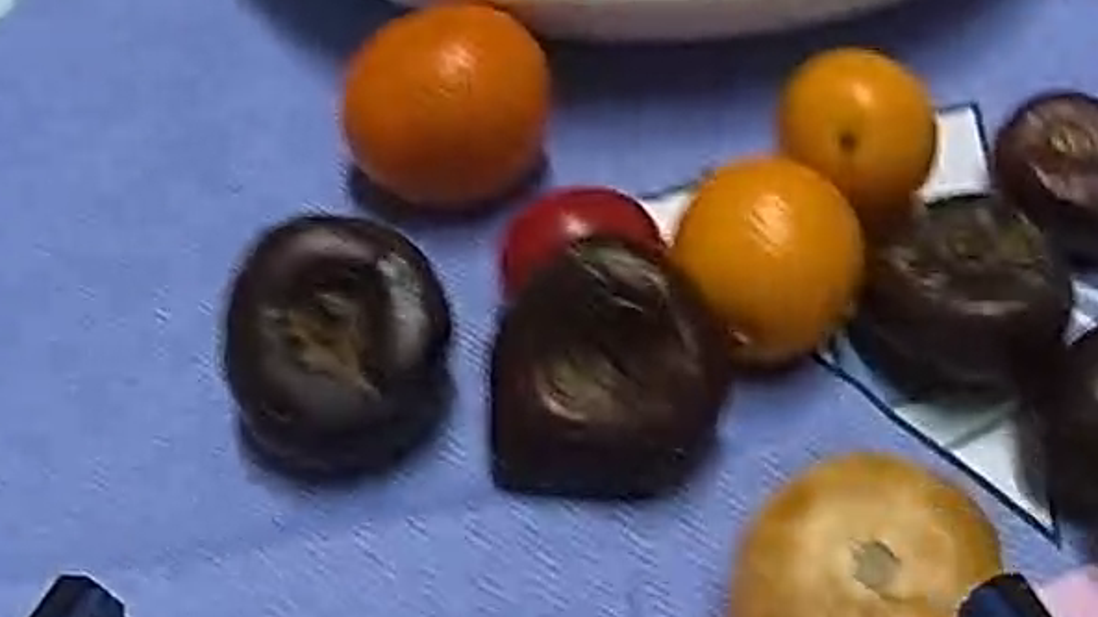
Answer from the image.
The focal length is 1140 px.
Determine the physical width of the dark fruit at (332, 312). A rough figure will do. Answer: The estimated width of the dark fruit at (332, 312) is 40 millimeters.
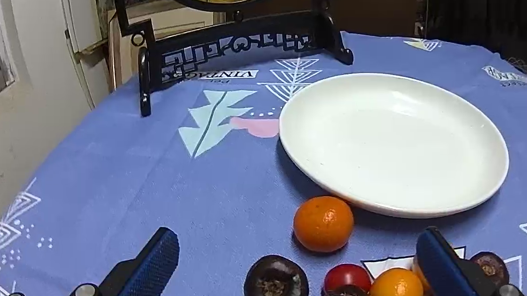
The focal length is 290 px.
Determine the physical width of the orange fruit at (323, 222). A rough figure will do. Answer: The estimated width of the orange fruit at (323, 222) is 44 millimeters.
